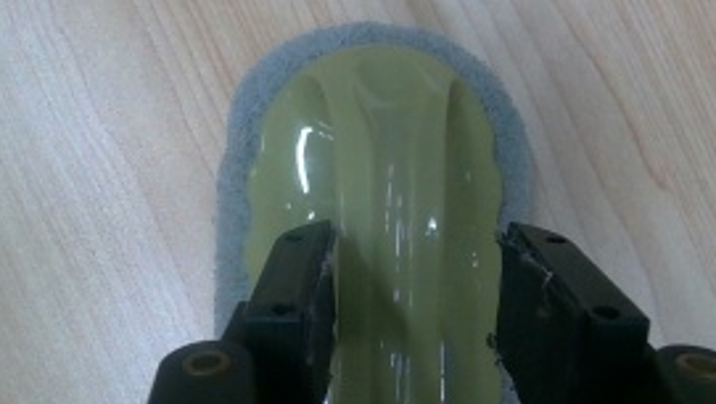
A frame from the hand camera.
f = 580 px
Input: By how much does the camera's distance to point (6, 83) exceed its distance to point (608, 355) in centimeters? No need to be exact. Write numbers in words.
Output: Nine centimetres.
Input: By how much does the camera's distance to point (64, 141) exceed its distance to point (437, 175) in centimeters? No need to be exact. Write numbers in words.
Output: Three centimetres.
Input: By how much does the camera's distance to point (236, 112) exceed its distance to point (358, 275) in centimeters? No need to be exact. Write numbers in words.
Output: Three centimetres.
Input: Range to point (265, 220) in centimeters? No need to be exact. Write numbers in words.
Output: Fourteen centimetres.
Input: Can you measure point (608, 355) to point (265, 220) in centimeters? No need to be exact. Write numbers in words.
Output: Nine centimetres.
